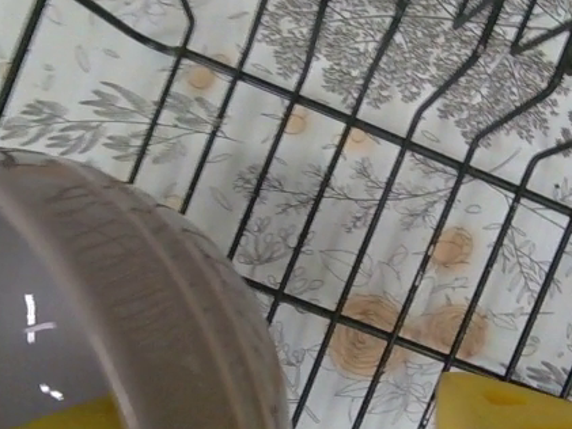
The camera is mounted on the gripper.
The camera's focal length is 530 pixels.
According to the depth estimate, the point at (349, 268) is 9.7 inches from the camera.
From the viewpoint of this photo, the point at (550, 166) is 9.4 inches away.
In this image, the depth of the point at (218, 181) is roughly 9.7 inches.
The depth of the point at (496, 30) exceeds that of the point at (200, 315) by 6.0 inches.
